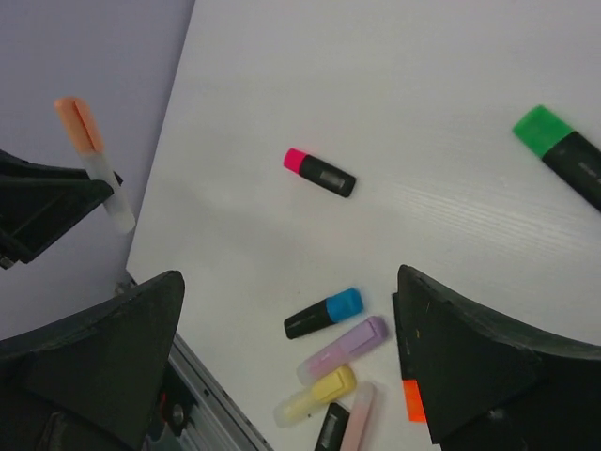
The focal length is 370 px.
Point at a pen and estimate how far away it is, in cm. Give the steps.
Pixel: (73, 112)
Opposite edges: (66, 97), (132, 228)
Size in pixels = sqrt((132 - 66)**2 + (228 - 97)**2) = 147 px
Real size ~ 11.6 cm
Depth = focal length * real size / size in pixels = 370 * 11.6 / 147 = 29.2 cm
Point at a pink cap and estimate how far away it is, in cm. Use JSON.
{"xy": [295, 157], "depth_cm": 43.8}
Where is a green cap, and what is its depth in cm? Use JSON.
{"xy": [539, 129], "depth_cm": 25.7}
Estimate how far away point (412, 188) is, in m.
0.340
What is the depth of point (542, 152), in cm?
25.6
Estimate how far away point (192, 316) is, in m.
0.586
